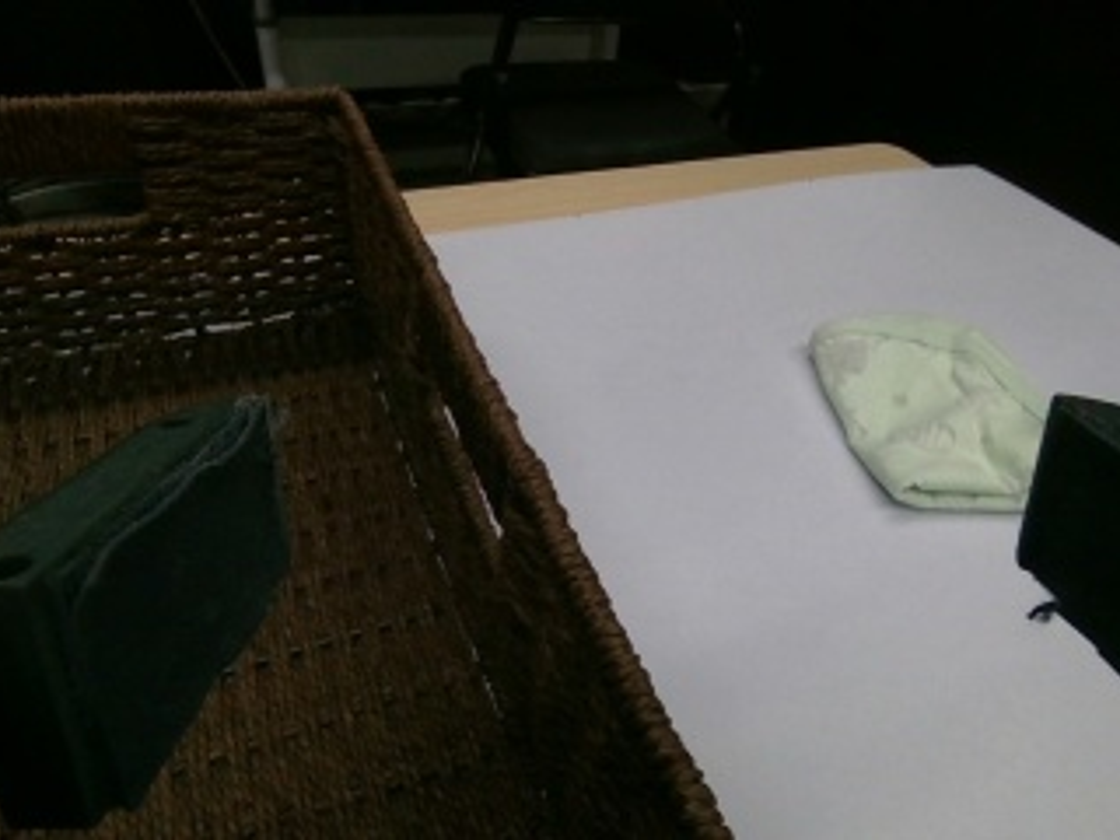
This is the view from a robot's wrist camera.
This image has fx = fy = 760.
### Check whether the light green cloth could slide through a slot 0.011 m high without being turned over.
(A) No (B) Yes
A

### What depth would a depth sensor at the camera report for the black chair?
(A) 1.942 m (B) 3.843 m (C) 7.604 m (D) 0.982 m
A

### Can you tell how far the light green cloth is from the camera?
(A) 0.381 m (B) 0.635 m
A

